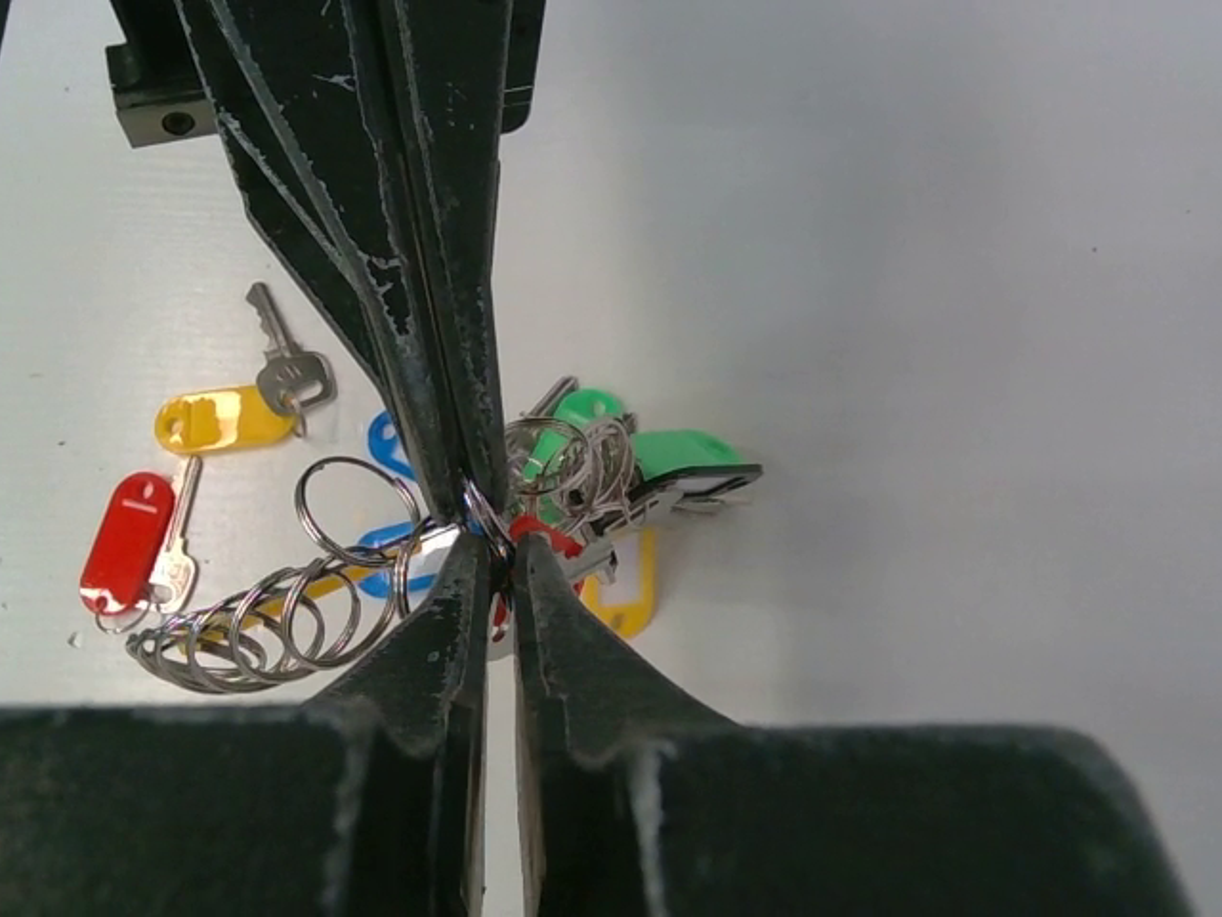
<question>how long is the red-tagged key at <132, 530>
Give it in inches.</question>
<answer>1.9 in</answer>
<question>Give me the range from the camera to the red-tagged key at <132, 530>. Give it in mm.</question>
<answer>272 mm</answer>
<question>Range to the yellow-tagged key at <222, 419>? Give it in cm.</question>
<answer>28.0 cm</answer>
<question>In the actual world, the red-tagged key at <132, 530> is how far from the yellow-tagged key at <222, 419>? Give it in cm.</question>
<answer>4.7 cm</answer>
